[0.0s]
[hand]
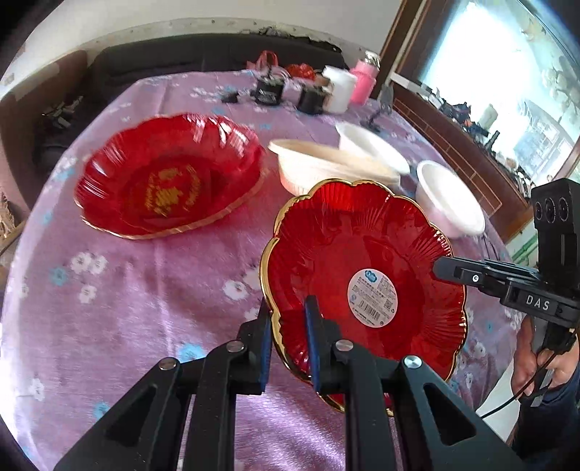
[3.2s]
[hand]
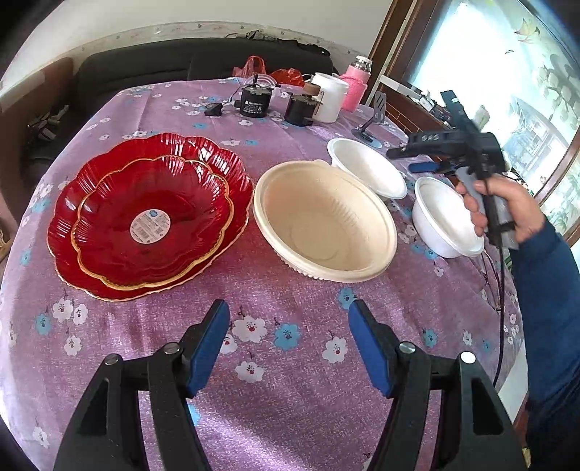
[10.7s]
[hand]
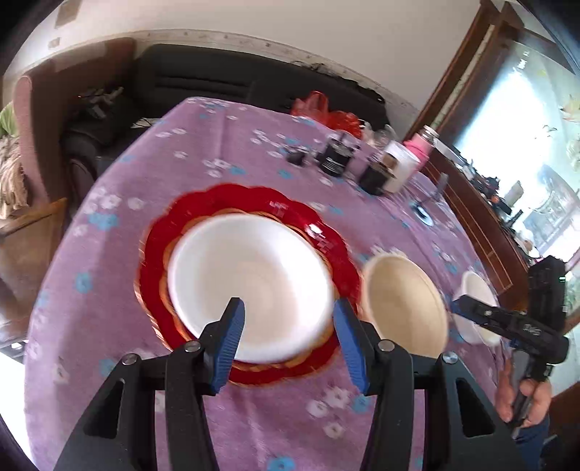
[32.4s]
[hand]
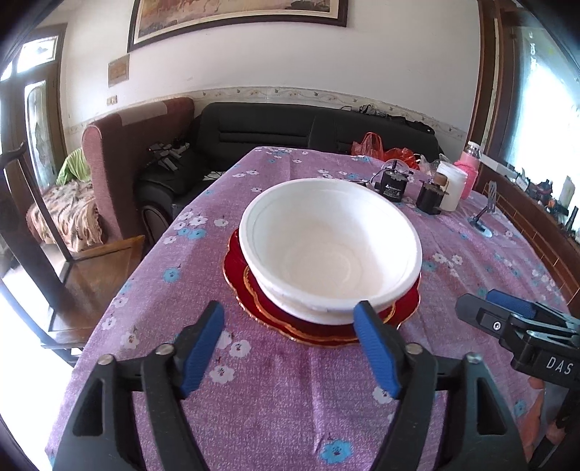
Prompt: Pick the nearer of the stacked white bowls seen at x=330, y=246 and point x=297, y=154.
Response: stacked white bowls seen at x=330, y=246

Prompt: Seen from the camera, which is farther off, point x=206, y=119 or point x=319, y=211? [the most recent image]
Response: point x=206, y=119

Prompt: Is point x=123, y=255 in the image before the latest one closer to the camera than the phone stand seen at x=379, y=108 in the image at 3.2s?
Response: yes

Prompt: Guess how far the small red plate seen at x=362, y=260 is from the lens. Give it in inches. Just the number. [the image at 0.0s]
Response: 6.4

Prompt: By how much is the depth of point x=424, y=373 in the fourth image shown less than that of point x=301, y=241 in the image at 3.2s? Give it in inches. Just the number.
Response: 6.9

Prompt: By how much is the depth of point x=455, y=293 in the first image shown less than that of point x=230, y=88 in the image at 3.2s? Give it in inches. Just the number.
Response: 12.7

